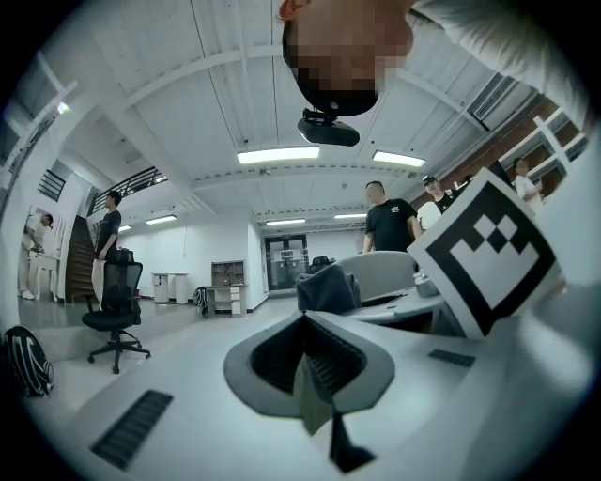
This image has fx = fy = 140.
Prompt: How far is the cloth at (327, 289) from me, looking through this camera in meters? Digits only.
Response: 0.13

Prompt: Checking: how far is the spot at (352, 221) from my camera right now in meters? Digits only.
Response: 4.71

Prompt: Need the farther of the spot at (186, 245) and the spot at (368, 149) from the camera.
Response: spot at (186, 245)

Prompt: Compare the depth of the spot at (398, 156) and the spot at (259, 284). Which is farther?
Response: spot at (259, 284)

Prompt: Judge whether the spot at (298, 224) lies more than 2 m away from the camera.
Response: Yep.

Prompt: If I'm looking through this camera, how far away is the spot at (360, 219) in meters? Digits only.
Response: 4.70

